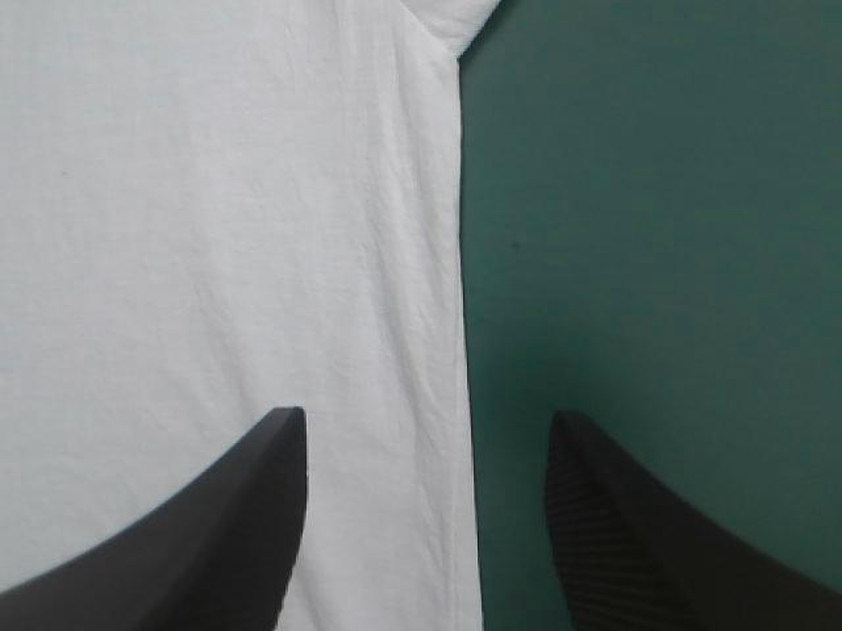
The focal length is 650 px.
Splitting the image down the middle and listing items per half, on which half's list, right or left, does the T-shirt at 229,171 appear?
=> left
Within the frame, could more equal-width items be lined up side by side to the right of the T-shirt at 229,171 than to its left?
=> yes
